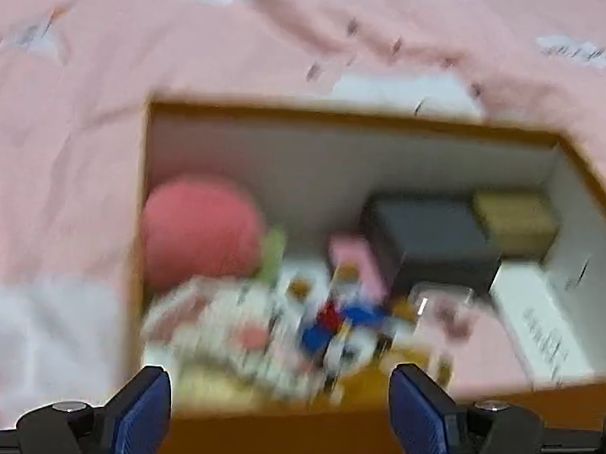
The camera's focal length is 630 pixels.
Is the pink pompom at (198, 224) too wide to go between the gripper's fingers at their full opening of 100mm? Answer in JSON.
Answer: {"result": false}
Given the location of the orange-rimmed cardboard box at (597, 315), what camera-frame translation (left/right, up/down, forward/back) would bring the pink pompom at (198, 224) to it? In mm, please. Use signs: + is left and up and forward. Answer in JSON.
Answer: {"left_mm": -256, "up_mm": -60, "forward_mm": 19}
